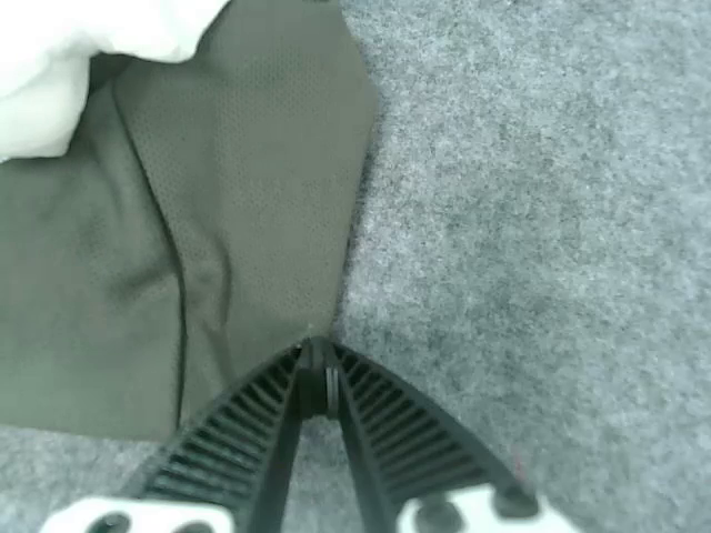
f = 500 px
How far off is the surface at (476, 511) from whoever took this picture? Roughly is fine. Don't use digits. Seven centimetres
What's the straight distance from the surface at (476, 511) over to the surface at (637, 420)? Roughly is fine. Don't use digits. Eleven centimetres
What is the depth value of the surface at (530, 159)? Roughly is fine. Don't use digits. Eighteen centimetres
